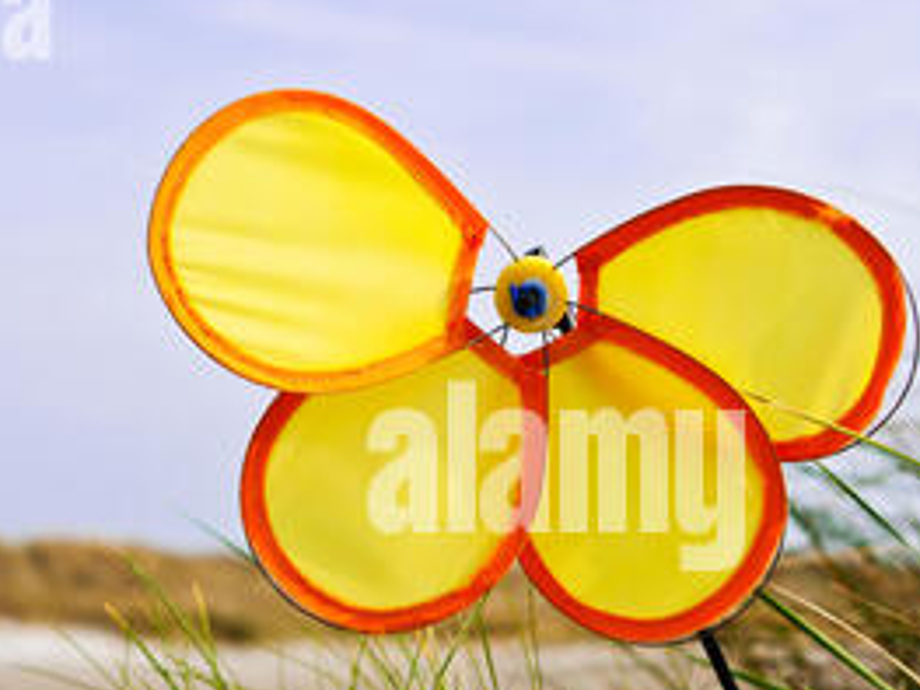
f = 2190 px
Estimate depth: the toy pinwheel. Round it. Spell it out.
thirty-six inches
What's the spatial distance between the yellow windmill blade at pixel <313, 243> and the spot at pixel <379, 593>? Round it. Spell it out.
six inches
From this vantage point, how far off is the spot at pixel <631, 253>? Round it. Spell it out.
thirty-six inches
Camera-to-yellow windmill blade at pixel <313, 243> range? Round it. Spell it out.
thirty-six inches
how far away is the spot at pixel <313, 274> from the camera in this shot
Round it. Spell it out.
thirty-six inches
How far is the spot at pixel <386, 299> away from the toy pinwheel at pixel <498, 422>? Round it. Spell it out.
three inches
